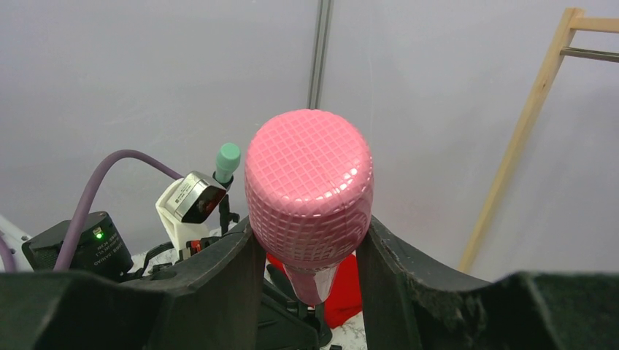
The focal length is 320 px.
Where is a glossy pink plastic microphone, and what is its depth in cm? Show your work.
Location: (308, 160)
Edge pixels: (249, 207), (370, 207)
Size in the image = 370 - 249 = 121 px
Physical size ≈ 3.9 cm
Depth = focal length * physical size / size in the image = 320 * 3.9 / 121 = 10.3 cm
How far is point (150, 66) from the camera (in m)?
0.65
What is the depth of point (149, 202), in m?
0.78
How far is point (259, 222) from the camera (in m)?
0.10
